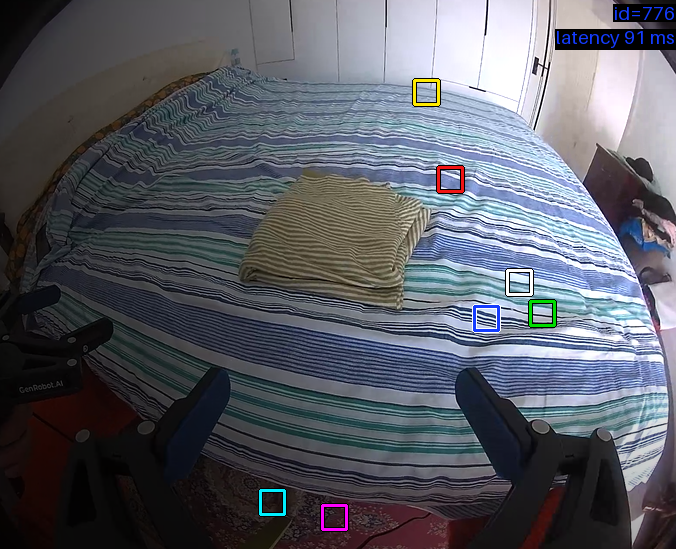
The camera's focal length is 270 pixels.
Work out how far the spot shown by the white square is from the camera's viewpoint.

32.6 cm

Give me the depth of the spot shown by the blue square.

29.1 cm

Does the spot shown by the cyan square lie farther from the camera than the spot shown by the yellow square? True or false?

False

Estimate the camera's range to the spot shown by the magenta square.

45.2 cm

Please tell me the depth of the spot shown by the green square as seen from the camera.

28.7 cm

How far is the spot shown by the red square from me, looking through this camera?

49.9 cm

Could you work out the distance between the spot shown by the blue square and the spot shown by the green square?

9.9 cm

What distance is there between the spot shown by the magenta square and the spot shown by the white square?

66.1 cm

